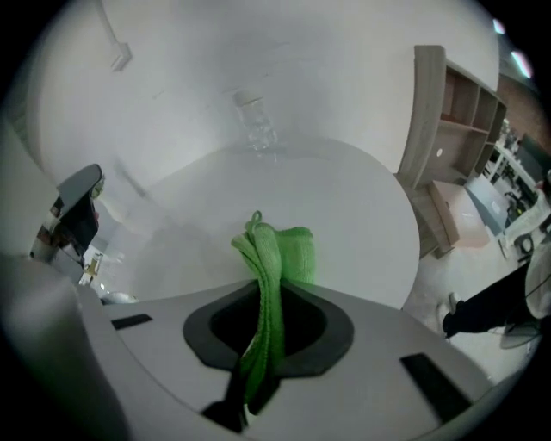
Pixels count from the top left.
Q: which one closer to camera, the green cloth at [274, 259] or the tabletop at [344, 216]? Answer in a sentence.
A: In the comparison between the green cloth at [274, 259] and the tabletop at [344, 216], the closer to the camera is the green cloth.
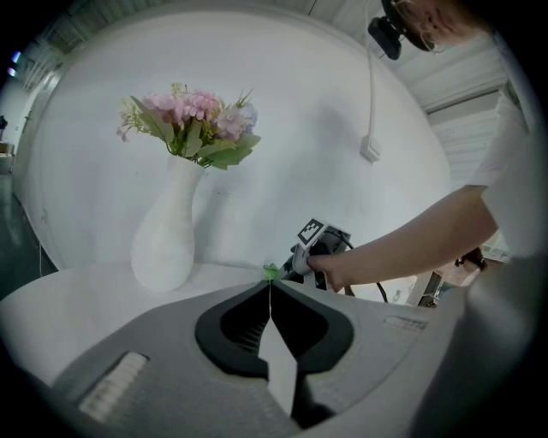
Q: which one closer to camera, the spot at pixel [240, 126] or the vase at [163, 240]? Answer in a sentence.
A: In the comparison between the spot at pixel [240, 126] and the vase at [163, 240], the closer to the camera is the spot at pixel [240, 126].
